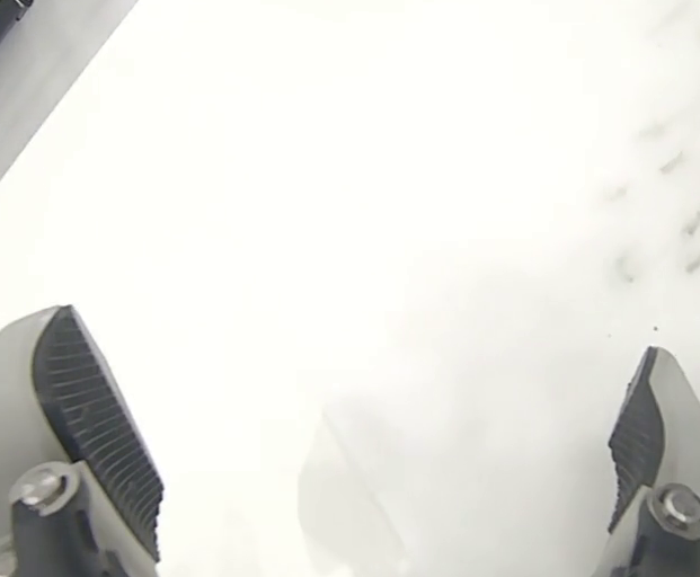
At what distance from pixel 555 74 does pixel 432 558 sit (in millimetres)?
153

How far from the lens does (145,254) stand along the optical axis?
0.826ft

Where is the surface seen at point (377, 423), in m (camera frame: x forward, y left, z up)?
(0.167, -0.009, -0.042)

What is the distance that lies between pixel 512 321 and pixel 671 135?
6.8 cm

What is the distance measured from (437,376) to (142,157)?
0.196 m

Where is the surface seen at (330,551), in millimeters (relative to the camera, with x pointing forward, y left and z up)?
(162, 6, -82)

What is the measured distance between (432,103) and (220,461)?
14.9 cm

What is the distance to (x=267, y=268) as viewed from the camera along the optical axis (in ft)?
0.689

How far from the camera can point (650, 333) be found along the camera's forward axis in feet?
0.442

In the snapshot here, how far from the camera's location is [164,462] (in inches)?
8.18

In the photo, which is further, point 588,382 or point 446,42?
point 446,42

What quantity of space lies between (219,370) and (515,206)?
123mm

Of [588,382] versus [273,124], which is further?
[273,124]

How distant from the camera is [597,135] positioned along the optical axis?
159 millimetres

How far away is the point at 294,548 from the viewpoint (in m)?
0.169

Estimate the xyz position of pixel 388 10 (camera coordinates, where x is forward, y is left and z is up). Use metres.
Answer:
(0.219, -0.015, 0.110)

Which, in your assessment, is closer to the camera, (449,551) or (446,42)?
(449,551)

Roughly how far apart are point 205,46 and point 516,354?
0.729ft

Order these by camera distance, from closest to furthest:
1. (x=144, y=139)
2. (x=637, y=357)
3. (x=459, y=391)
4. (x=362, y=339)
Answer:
(x=637, y=357) → (x=459, y=391) → (x=362, y=339) → (x=144, y=139)

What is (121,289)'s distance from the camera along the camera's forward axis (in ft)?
0.832

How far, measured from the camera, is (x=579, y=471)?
0.133 m

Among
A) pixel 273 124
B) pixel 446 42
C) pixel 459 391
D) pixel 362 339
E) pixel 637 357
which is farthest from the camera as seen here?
pixel 273 124

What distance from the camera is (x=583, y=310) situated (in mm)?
145
